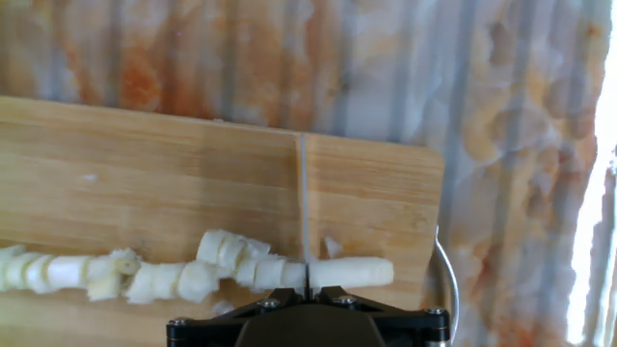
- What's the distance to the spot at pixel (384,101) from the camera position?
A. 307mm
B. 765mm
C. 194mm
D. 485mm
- A.
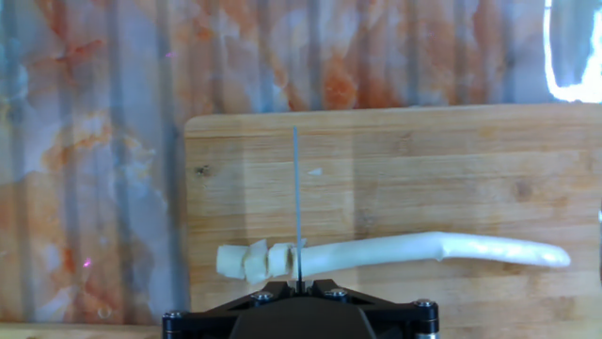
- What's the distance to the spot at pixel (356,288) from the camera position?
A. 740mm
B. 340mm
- B.
